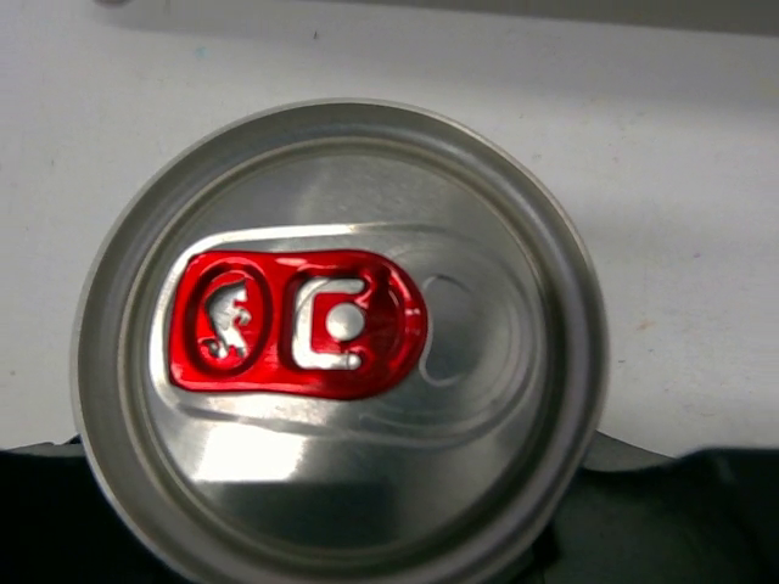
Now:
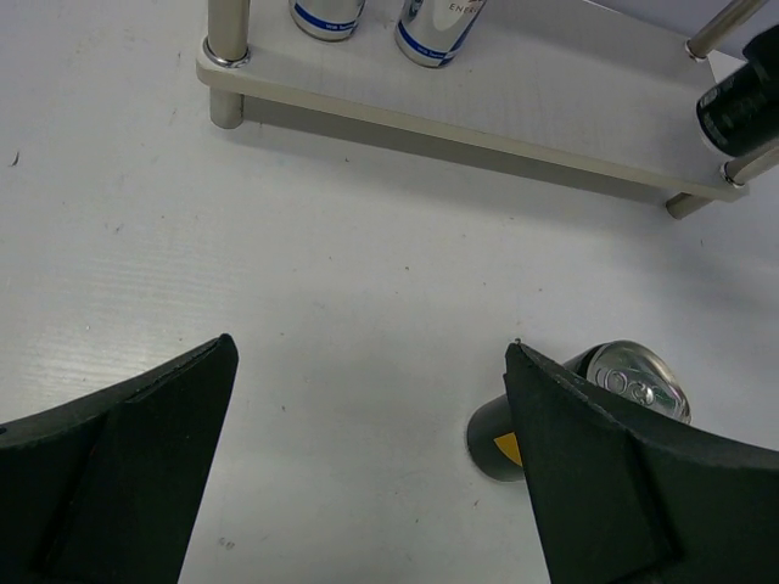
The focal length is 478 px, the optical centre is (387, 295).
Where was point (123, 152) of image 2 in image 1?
out of view
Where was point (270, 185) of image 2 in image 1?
[175, 96]
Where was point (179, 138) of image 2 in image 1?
[30, 30]
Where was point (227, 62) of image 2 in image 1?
out of view
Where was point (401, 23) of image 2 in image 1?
out of view
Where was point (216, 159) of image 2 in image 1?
[87, 61]
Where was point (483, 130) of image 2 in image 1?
out of view
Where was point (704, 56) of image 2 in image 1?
out of view
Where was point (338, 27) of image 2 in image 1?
out of view
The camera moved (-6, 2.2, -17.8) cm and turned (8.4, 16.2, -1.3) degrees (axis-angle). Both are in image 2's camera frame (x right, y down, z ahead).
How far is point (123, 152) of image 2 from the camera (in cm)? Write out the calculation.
Same point in image 1: out of view, so can't triangulate
Depth ≈ 33.7 cm
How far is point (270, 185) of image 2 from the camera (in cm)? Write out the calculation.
Same point in image 1: (175, 96)
Lens distortion: small
Corrected for the turn = (175, 96) rotated by (-8.4, -16.2, 1.3) degrees = (8, 139)
Shift in x = 8 - 270 = -262 px
Pixels from centre = 8 - 387 = -379 px
Depth = (focal length * move right - pixels from centre * move ahead) / shift = (478 * (-6) - (-379) * (-17.8)) / (-262) = (-2868 - 6746.2) / (-262) = -9614.2 / (-262) = 36.7 cm
